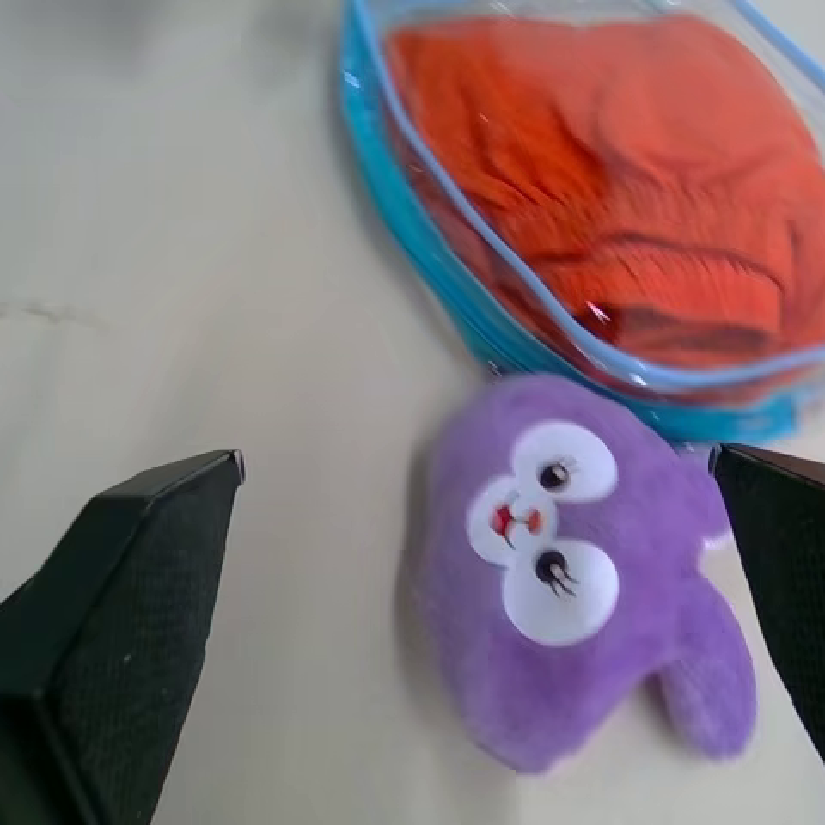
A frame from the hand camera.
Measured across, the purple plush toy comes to 67 mm.
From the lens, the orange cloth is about 240 mm away.
